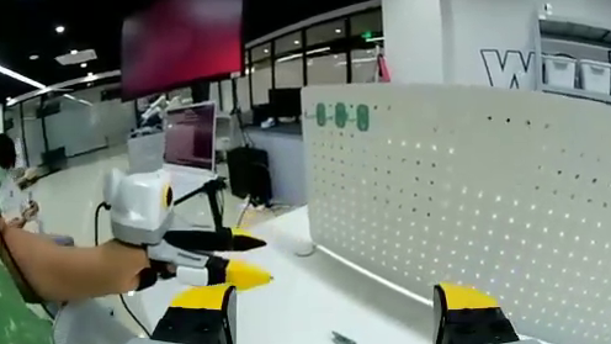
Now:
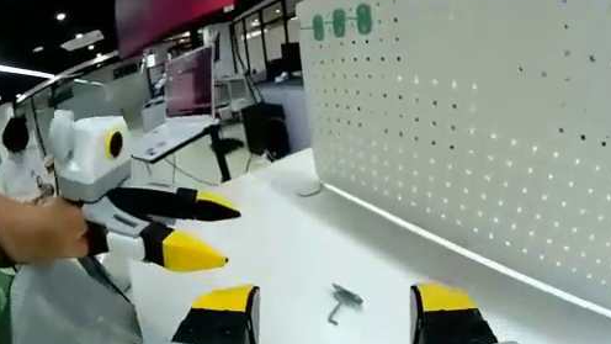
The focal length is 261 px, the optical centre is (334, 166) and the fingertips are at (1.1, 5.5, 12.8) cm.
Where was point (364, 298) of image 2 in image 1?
[357, 342]
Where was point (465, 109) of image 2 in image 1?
[442, 186]
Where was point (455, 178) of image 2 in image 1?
[430, 237]
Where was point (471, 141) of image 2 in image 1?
[444, 210]
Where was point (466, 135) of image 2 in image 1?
[440, 206]
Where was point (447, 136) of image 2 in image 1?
[426, 206]
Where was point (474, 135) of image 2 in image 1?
[447, 207]
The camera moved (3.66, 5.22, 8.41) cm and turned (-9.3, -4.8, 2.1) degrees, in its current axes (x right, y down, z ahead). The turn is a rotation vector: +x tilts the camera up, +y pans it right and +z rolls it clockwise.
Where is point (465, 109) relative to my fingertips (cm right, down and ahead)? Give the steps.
Match in image 1: (442, 186)
Lens distortion: too large to triangulate
Depth ≈ 26.0 cm
Right of the camera ≈ 14.5 cm
Down from the camera ≈ -6.5 cm
Offset = (right, down, depth) - fingertips = (14.5, -6.5, 26.0) - (1.1, 5.5, 12.8) = (13.4, -12.0, 13.2) cm
Between the fingers? no
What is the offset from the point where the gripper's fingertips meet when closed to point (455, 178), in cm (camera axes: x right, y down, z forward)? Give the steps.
Match in image 1: (430, 237)
Lens distortion: too large to triangulate
Depth ≈ 30.1 cm
Right of the camera ≈ 15.0 cm
Down from the camera ≈ 1.4 cm
Offset = (right, down, depth) - fingertips = (15.0, 1.4, 30.1) - (1.1, 5.5, 12.8) = (13.9, -4.1, 17.3) cm
Between the fingers? no
